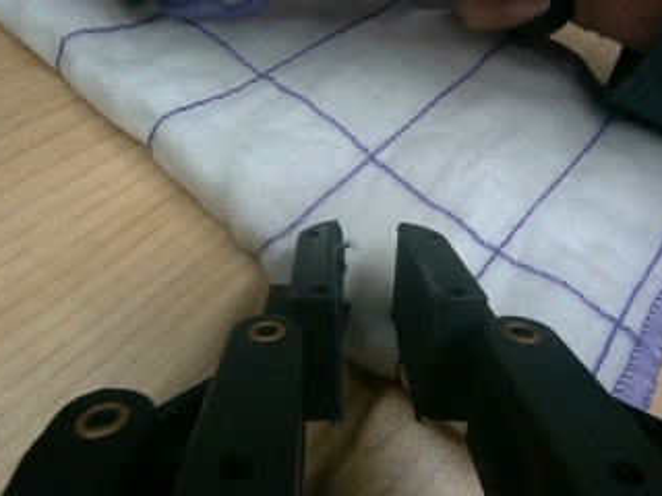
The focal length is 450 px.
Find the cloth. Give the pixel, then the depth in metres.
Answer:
[427,114], 0.147 metres

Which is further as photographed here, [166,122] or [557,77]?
[557,77]

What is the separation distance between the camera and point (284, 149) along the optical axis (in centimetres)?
13.1

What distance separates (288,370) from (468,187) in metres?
0.09

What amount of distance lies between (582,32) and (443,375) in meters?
0.18

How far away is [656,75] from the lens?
13.9 cm

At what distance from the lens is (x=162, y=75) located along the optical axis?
0.14m

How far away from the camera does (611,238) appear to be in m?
0.13

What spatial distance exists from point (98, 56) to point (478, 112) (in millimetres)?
121

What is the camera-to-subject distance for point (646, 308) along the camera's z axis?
0.12 meters

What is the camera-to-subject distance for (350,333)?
9.3 centimetres

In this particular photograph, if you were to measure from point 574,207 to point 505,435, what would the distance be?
9.8cm

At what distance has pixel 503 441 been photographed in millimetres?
61

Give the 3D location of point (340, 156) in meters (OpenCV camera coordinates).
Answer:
(0.003, -0.027, 0.134)

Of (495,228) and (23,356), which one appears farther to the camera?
(495,228)

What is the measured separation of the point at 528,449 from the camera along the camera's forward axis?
53mm

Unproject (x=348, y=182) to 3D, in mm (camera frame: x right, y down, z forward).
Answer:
(5, -19, 129)

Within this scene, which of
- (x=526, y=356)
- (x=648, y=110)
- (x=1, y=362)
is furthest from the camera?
(x=648, y=110)
